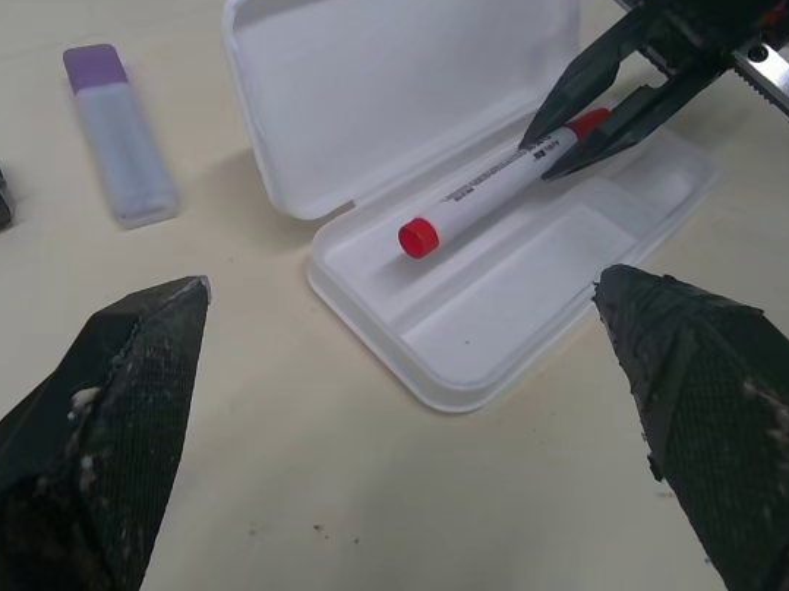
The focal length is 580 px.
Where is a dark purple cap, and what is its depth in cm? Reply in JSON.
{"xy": [91, 65], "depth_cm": 27.3}
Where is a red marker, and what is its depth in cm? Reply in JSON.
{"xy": [469, 204], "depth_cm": 23.0}
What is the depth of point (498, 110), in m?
0.280
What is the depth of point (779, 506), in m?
0.061
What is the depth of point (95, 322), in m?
0.076
